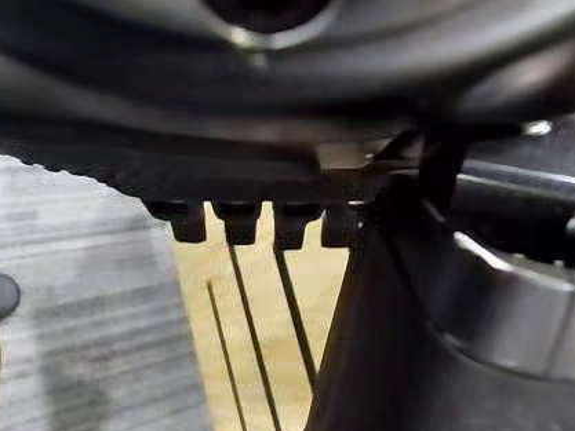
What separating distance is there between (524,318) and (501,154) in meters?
0.019

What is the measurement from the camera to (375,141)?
5.5cm

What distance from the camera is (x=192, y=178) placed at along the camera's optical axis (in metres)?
0.069

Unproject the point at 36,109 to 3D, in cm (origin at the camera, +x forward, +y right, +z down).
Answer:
(5.1, -3.0, -1.3)

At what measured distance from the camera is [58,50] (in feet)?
0.146

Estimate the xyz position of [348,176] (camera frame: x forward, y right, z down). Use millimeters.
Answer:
(67, 9, -6)

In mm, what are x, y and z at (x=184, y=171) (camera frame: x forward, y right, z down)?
(65, -16, -7)

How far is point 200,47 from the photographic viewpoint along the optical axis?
1.75 inches

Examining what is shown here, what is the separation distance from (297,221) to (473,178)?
0.059 m

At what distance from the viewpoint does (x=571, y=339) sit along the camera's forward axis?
0.135 feet

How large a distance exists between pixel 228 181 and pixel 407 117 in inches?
1.20

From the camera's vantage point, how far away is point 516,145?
0.050m

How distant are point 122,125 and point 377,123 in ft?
0.103

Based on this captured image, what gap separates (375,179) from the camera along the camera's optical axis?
67mm

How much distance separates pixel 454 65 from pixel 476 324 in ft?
0.087

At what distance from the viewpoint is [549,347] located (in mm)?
41

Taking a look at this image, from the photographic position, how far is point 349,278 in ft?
0.212
